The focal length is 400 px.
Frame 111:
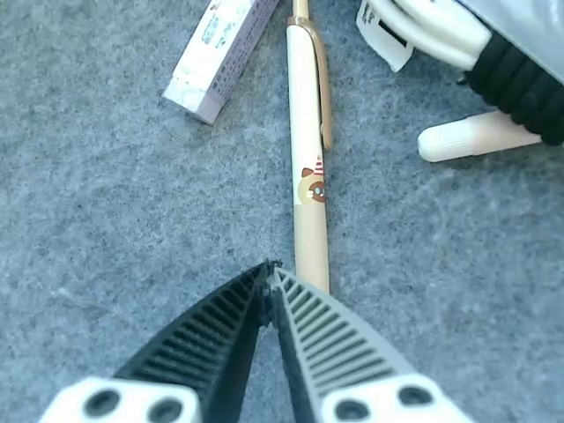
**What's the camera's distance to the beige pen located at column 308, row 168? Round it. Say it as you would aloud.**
thirteen centimetres

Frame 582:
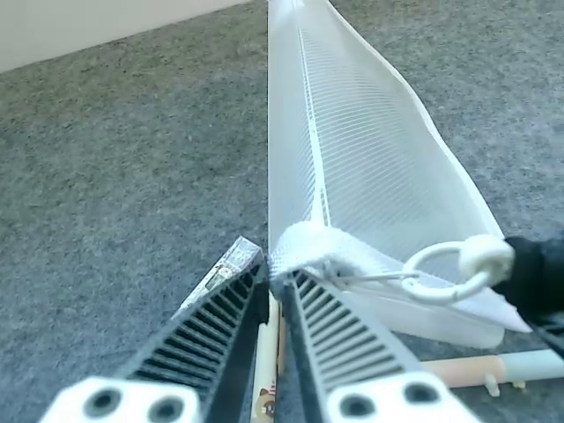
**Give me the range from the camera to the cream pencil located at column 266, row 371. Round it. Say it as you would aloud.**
twenty centimetres

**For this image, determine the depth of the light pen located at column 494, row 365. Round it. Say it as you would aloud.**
nineteen centimetres

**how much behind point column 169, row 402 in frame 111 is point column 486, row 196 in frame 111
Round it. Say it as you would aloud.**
six centimetres

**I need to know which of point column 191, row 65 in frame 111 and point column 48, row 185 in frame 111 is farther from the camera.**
point column 48, row 185 in frame 111

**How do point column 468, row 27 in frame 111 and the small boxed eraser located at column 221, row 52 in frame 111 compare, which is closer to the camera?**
point column 468, row 27 in frame 111

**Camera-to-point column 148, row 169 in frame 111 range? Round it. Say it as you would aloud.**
fifteen centimetres

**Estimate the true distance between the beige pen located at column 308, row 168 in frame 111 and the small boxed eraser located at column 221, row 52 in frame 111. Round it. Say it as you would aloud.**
five centimetres

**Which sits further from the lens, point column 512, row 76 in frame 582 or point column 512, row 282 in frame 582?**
point column 512, row 76 in frame 582

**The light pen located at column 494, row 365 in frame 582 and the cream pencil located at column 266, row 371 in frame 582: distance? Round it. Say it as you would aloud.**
eleven centimetres

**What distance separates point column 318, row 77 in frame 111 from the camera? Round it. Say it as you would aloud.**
fourteen centimetres

